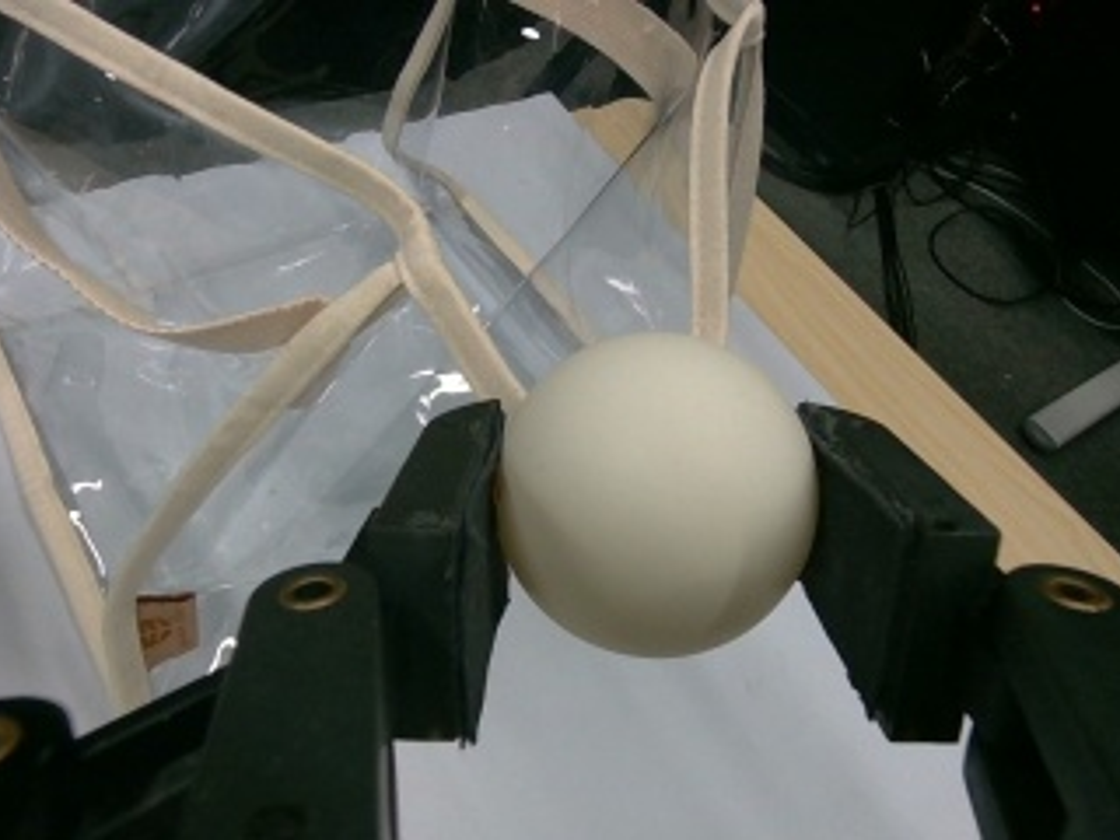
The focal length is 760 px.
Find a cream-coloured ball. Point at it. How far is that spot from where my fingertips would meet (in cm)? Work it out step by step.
Where the fingertips would meet: at (647, 463), depth ≈ 11.2 cm
Cream-coloured ball: at (656, 498), depth ≈ 7.8 cm
Ahead = object depth − fingertip depth = 7.8 − 11.2 = -3.4 cm
Right of the fingertips ≈ -0.2 cm
Down from the fingertips ≈ 0.2 cm
Total distance = √(ahead² + right² + down²) = √((-3.4)² + (-0.2)² + 0.2²) = 3.4 cm
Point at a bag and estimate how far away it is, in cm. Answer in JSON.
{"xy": [292, 215], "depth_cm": 40.5}
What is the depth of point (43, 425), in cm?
31.5
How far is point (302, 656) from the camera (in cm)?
6.0
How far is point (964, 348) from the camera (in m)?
1.39
